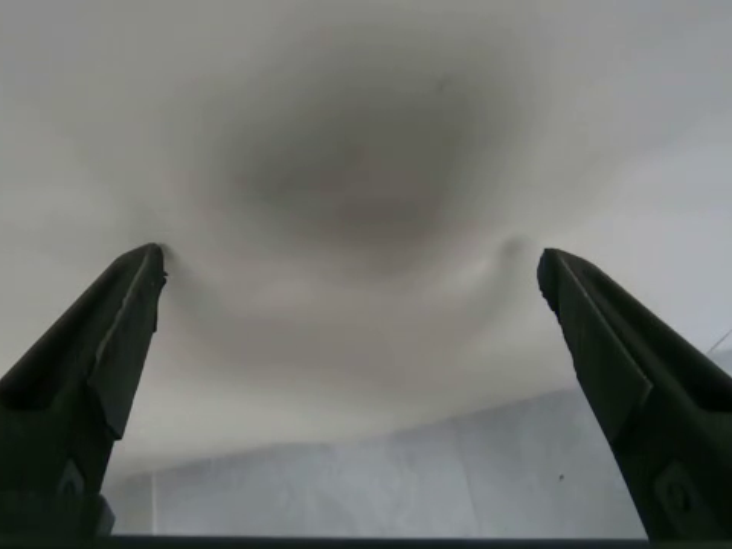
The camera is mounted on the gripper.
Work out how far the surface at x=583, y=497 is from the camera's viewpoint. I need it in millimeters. 590 mm, roughly.
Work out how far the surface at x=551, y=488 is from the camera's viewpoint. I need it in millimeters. 606 mm, roughly.
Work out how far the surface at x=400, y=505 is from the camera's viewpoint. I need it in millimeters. 676 mm, roughly.
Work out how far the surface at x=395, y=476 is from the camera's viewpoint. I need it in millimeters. 681 mm, roughly.
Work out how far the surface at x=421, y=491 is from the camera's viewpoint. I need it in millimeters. 669 mm, roughly.
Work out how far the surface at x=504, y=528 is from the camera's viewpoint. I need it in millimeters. 614 mm, roughly.
